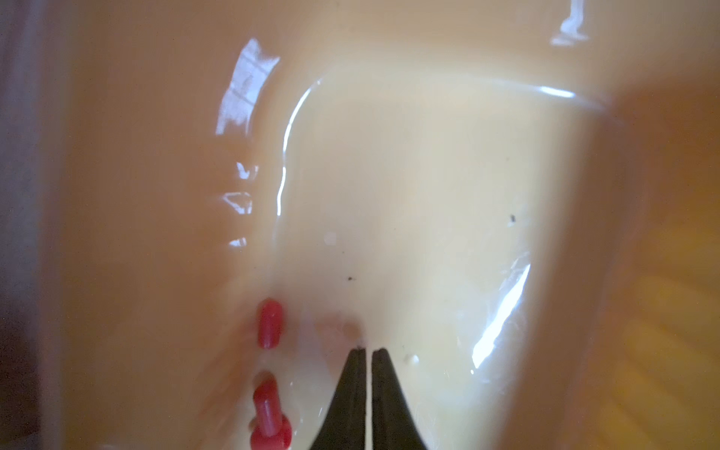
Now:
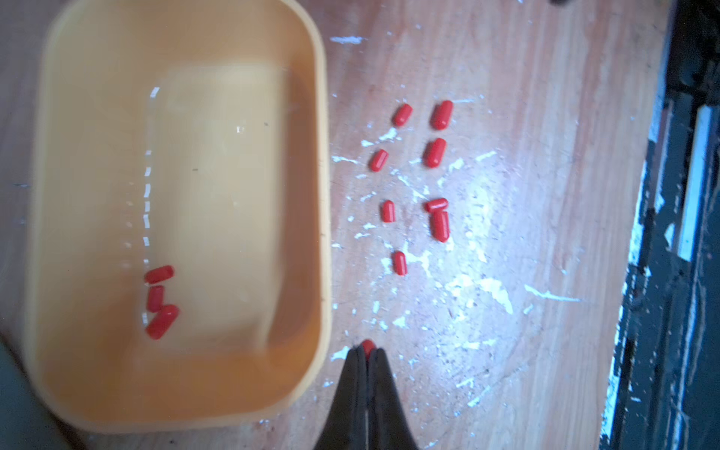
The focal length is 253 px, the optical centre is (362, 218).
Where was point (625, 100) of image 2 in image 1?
out of view
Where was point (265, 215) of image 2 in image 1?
[493, 415]
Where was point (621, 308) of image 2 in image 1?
out of view
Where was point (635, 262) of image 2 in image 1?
out of view
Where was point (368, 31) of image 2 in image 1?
out of view
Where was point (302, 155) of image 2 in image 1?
[614, 324]
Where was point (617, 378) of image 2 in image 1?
out of view
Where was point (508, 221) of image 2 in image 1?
out of view
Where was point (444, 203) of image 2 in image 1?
out of view
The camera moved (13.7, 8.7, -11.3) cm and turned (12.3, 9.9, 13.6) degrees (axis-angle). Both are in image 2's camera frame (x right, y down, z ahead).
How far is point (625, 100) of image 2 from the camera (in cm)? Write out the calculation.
Same point in image 1: out of view, so can't triangulate
Depth ≈ 23.8 cm
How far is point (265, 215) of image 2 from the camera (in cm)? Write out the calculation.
Same point in image 1: (493, 415)
Lens distortion: small, but non-square pixels can throw off triangulation
Depth ≈ 20.9 cm
